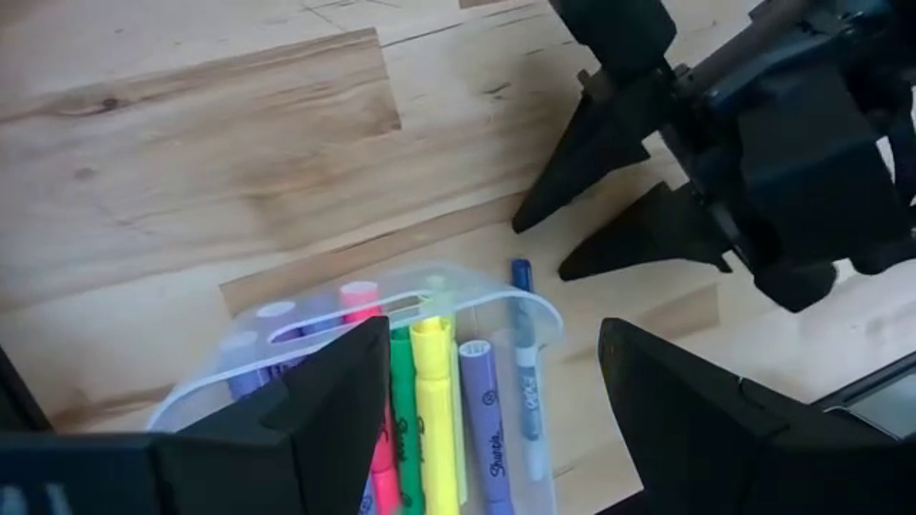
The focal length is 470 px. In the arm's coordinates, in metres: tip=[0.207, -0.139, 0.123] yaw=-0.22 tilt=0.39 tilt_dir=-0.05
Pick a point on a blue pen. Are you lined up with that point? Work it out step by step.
Blue pen: at (525, 345)
Going straight down, the gripper lands at: (384, 234)
Offset right in the picture ~ 0.076 m
Offset up in the picture ~ -0.070 m
Picture right, in the arm's axes = (cos(yaw), sin(yaw)) = (cos(-0.22), sin(-0.22)) = (0.976, -0.218)
Picture up, in the arm's axes = (-sin(yaw), cos(yaw)) = (0.218, 0.976)
Move = offset right * picture right + offset up * picture up = 0.076 * (0.976, -0.218) + (-0.070) * (0.218, 0.976) = (0.059, -0.085) m
Target = tip + move = (0.207, -0.139) + (0.059, -0.085) = (0.266, -0.224) m
Distance to move = sqrt(0.059**2 + (-0.085)**2) = 0.103 m
Lined up (within 0.02 m)? 0.103 >= 0.02, so no
